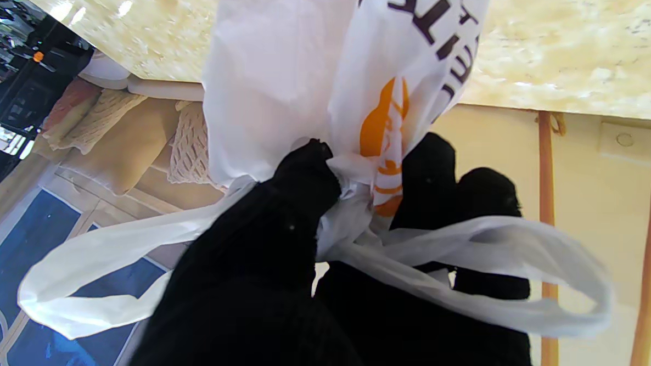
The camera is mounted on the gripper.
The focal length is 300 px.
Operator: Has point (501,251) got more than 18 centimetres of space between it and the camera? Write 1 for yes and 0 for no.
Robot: 0
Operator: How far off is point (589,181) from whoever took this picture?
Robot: Around 28.8 centimetres.
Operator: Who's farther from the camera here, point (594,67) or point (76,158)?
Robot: Point (76,158).
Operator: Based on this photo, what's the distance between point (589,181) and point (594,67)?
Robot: Around 11.3 centimetres.
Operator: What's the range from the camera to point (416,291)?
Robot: Around 8.3 centimetres.
